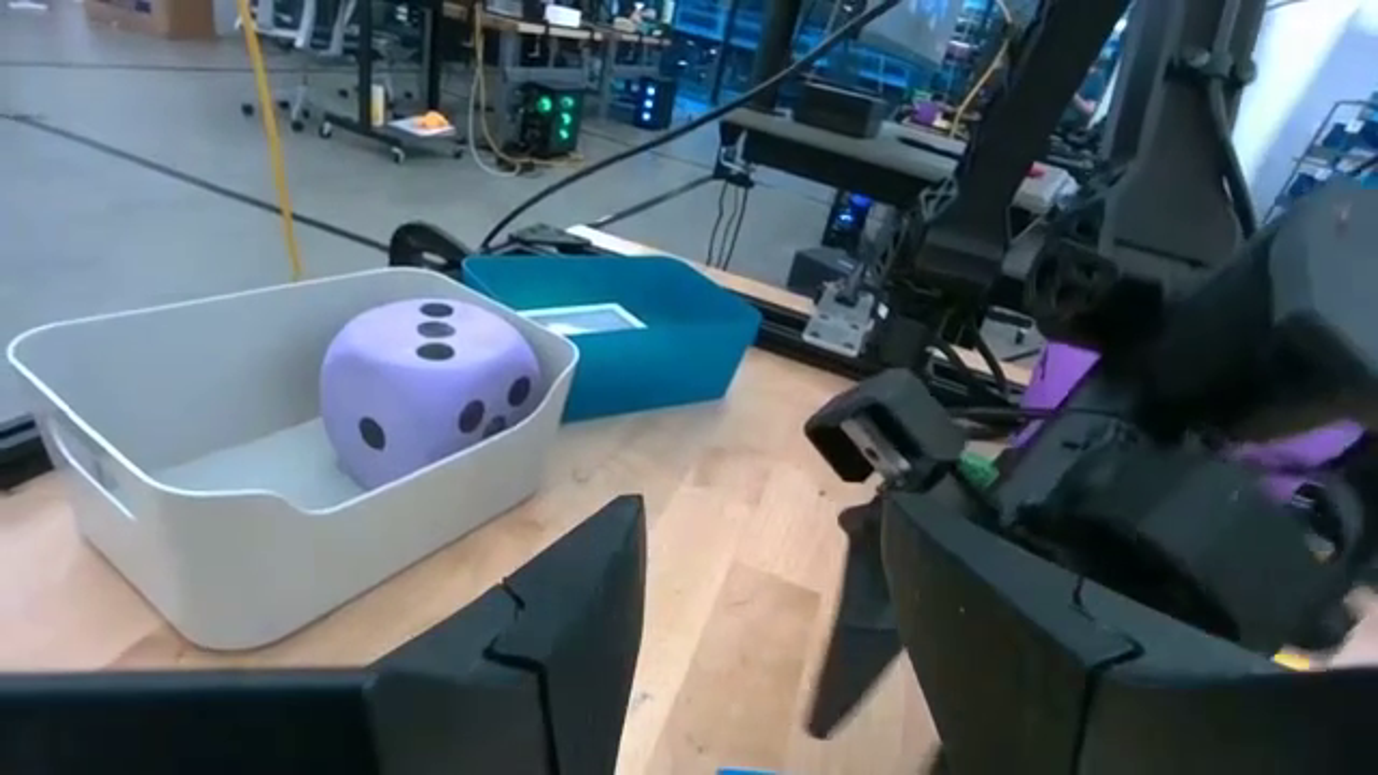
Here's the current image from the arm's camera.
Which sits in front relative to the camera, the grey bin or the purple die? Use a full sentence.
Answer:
Of the grey bin and the purple die, the shallower in depth is the grey bin.
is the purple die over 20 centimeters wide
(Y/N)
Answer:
N
